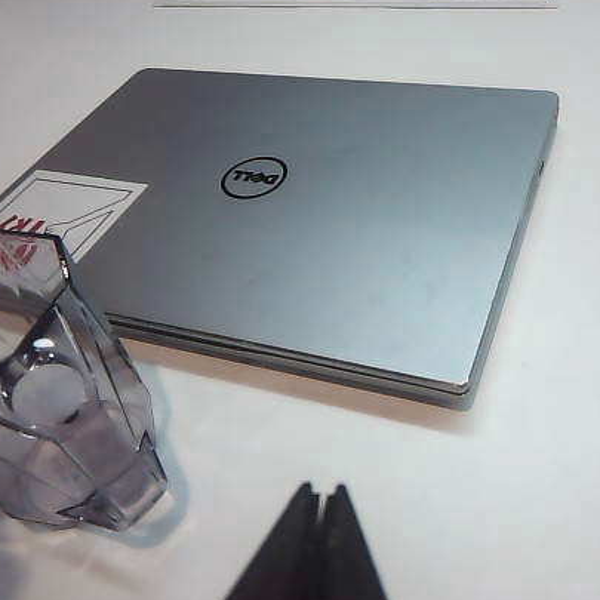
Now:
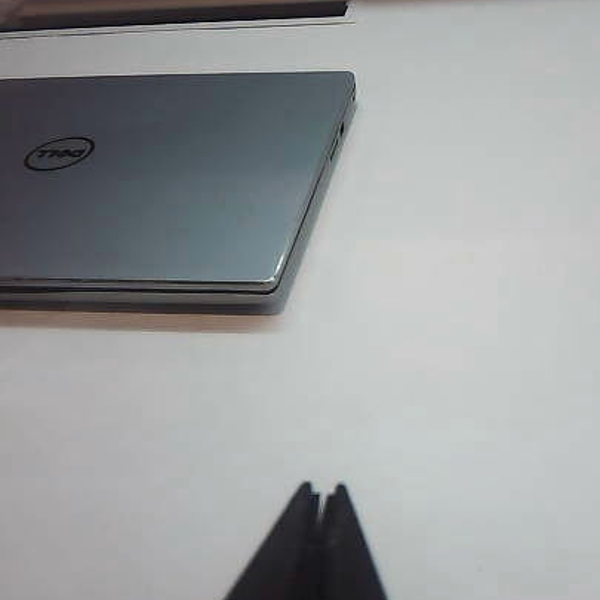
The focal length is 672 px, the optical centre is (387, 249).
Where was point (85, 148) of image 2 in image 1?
[278, 174]
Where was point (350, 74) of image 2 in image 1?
[554, 96]
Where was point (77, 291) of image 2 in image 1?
[271, 355]
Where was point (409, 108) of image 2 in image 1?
out of view
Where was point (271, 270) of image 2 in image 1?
[465, 368]
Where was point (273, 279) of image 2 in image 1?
[467, 380]
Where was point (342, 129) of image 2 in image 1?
[542, 167]
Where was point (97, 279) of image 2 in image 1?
[290, 348]
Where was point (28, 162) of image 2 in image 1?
[225, 184]
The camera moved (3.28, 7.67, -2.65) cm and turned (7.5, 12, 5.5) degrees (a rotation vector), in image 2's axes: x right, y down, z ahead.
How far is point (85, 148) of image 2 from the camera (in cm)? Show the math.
Match in image 1: (278, 174)
Lens distortion: small
Without the rotation = (278, 174) rotated by (-7.5, -12, -5.5) degrees = (124, 279)
Disparity in y = 279 − 148 = 131 px
Pixels from centre = 279 − 249 = 30 px
Depth = (focal length × move down − pixels from centre × move ahead) ÷ disparity = (672 × 7.67 − 30 × (-2.65)) ÷ 131 = (5154.24 − (-79.5)) ÷ 131 = 5233.74 ÷ 131 = 40.0 cm
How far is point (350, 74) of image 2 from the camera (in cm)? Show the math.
Match in image 1: (554, 96)
Lens distortion: small
Without the rotation = (554, 96) rotated by (-7.5, -12, -5.5) degrees = (398, 181)
Disparity in y = 181 − 74 = 107 px
Pixels from centre = 181 − 249 = -68 px
Depth = (focal length × move down − pixels from centre × move ahead) ÷ disparity = (672 × 7.67 − (-68) × (-2.65)) ÷ 107 = (5154.24 − 180.2) ÷ 107 = 4974.04 ÷ 107 = 46.5 cm
